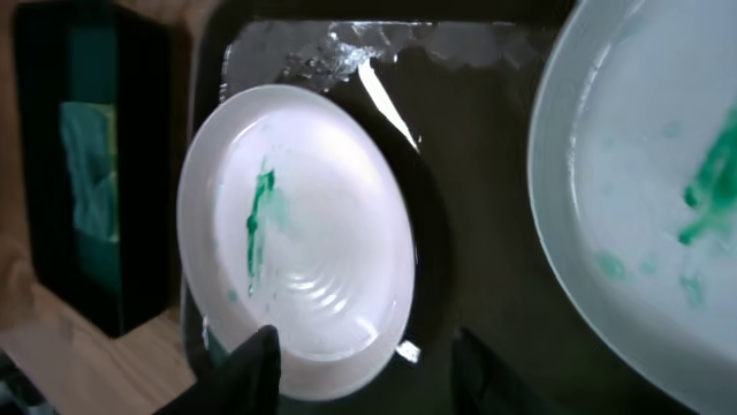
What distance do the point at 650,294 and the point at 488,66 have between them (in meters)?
0.114

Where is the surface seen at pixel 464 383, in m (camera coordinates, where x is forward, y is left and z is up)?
(0.081, -0.022, -0.038)

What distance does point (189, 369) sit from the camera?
306mm

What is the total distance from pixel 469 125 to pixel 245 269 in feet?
0.592

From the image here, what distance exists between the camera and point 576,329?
0.162m

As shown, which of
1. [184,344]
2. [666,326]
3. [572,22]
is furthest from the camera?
[184,344]

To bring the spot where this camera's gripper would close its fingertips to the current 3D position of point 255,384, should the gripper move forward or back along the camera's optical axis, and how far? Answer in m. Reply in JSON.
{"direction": "back", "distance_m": 0.021}

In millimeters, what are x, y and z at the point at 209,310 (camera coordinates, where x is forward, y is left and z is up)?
(271, 114, -76)

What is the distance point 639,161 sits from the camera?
0.135m

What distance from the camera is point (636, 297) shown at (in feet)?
0.473

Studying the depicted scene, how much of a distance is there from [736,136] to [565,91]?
53 mm

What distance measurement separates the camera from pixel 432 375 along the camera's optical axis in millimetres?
201

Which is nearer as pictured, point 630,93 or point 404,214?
point 630,93

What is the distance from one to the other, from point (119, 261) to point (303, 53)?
0.698ft

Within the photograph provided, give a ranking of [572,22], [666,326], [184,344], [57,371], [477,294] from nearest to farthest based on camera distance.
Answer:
[572,22] < [666,326] < [477,294] < [184,344] < [57,371]

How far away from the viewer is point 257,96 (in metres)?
0.213

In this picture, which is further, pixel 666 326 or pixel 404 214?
pixel 404 214

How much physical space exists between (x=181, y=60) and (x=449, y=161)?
0.220 meters

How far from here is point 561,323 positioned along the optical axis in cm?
16.5

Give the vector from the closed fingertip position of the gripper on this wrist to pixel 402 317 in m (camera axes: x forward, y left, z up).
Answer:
(0.099, -0.020, -0.023)

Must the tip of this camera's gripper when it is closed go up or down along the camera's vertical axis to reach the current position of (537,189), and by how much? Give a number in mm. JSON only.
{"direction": "up", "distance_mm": 41}

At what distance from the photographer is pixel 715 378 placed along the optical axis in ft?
0.437

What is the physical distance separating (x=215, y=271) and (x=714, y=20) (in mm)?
290

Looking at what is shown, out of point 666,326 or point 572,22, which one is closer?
point 572,22

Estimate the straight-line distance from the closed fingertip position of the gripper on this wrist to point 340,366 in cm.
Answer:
14.2

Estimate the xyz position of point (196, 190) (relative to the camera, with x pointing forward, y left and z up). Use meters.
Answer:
(0.259, 0.117, 0.011)

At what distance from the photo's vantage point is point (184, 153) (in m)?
0.290
